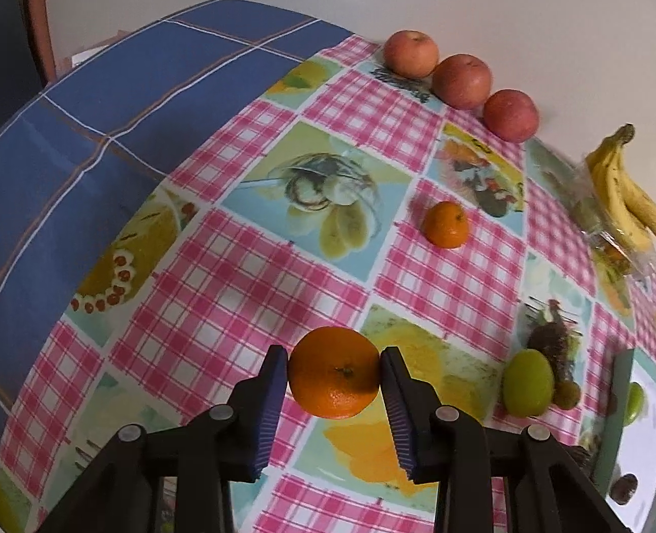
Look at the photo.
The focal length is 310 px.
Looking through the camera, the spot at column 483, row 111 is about 332 millimeters away.
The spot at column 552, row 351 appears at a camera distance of 190 millimeters.
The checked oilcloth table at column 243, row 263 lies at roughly 190 millimeters from the camera.
